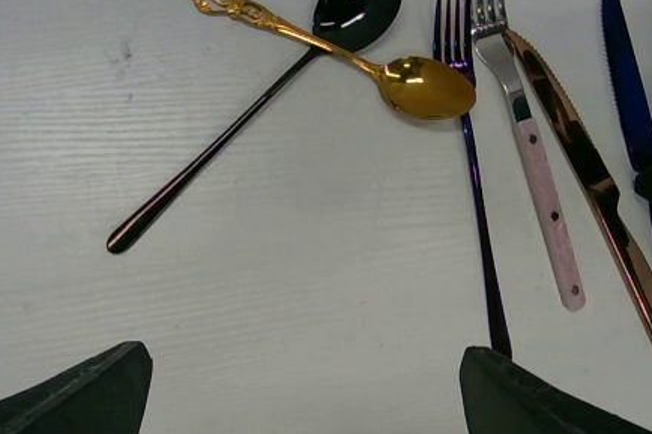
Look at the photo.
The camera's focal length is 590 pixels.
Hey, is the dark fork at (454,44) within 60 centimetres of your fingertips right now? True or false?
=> true
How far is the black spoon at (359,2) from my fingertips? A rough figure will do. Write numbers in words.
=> twenty-three centimetres
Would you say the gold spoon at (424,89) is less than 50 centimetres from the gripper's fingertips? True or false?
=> true
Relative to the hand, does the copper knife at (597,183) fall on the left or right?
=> right
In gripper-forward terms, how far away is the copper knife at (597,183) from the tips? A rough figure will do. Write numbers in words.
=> nineteen centimetres
